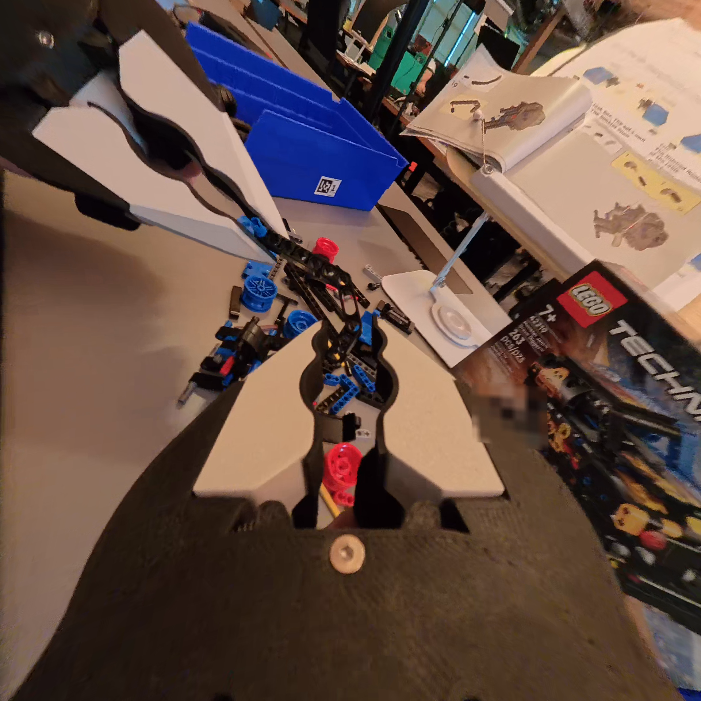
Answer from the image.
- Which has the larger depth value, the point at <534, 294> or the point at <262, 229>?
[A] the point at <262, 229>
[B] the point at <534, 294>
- [B] the point at <534, 294>
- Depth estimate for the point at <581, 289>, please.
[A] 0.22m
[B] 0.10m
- [A] 0.22m
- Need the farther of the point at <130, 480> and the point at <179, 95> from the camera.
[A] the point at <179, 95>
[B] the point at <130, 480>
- [B] the point at <130, 480>
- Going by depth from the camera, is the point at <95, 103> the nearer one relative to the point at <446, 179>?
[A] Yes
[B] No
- [A] Yes
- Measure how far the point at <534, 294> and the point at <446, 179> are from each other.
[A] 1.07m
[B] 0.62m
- [A] 1.07m
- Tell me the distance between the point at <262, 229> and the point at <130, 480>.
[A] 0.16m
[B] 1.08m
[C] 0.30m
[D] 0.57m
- [A] 0.16m
